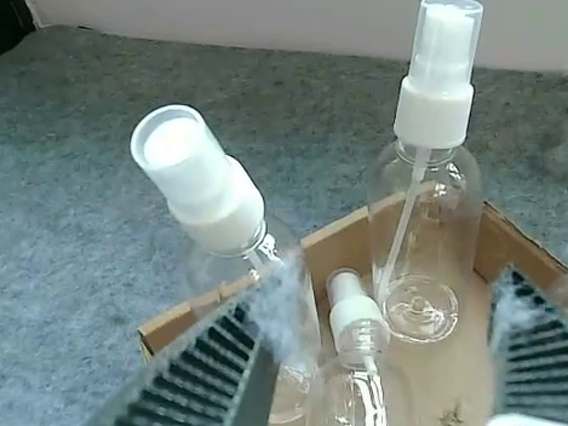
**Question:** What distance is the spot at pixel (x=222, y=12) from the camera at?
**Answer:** Maybe 16.9 in.

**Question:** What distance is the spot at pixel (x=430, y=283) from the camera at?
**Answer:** Maybe 8.8 in.

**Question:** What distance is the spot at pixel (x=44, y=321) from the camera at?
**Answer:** Maybe 11.1 in.

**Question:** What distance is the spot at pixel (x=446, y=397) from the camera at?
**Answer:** Maybe 8.7 in.

